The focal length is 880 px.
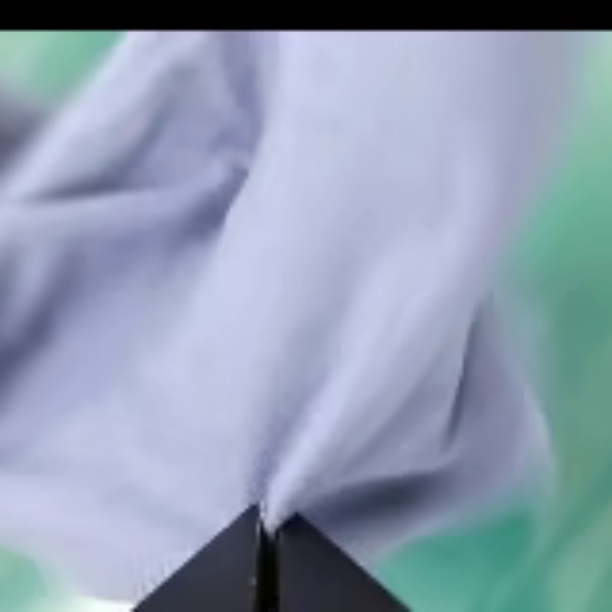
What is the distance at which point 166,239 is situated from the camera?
0.235 metres

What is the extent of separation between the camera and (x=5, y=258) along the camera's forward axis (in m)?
0.242

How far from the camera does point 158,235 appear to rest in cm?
23.5

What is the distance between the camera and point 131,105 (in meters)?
0.240

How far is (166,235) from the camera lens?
0.770 ft

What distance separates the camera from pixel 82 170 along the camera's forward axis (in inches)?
9.59

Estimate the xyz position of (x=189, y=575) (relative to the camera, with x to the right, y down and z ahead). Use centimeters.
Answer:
(-1.7, 4.0, 12.6)

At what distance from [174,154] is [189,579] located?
0.141m

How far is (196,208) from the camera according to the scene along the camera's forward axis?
234 millimetres

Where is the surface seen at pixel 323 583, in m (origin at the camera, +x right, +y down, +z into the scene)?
(0.003, 0.041, 0.127)

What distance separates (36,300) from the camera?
9.53 inches

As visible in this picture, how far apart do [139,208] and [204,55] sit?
0.140ft

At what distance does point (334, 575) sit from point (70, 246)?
14.1 centimetres

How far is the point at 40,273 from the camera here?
0.241 metres

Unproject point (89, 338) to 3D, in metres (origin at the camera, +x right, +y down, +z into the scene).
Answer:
(-0.060, 0.009, 0.239)
